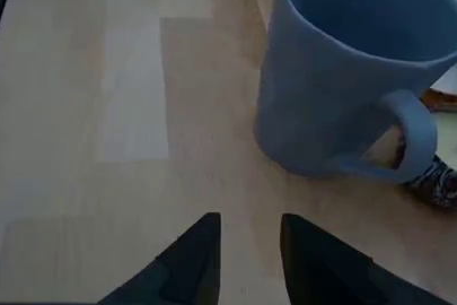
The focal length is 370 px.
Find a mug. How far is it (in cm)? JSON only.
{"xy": [369, 24], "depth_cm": 20.4}
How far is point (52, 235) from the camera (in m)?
0.19
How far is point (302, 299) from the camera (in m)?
0.09
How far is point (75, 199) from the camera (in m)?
0.20
